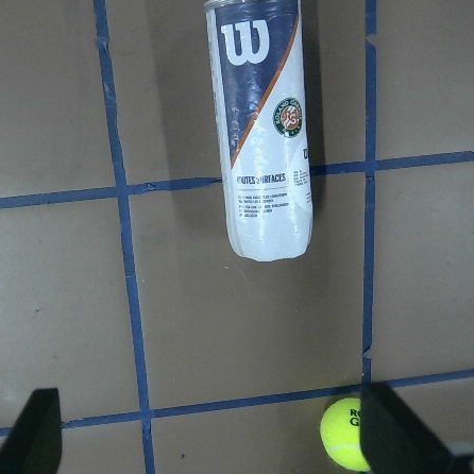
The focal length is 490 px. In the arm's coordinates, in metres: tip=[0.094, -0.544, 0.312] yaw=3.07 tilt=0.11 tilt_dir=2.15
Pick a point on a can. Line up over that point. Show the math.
Can: pixel (254, 24)
Going straight down, the gripper lands at: (162, 222)
Offset right in the image ≈ 0.067 m
Offset up in the image ≈ 0.163 m
Image right, in the arm's axes = (cos(yaw), sin(yaw)) = (cos(3.07), sin(3.07)) = (-0.997, 0.072)
Image up, in the arm's axes = (-sin(yaw), cos(yaw)) = (-0.072, -0.997)
Move = offset right × image right + offset up × image up = 0.067 × (-0.997, 0.072) + 0.163 × (-0.072, -0.997) = (-0.079, -0.158) m
Target = tip + move = (0.094, -0.544) + (-0.079, -0.158) = (0.015, -0.702) m
Distance to move = √((-0.079)² + (-0.158)²) = 0.177 m
Lined up before moving (within 0.02 m)? 0.177 ≥ 0.02, so no
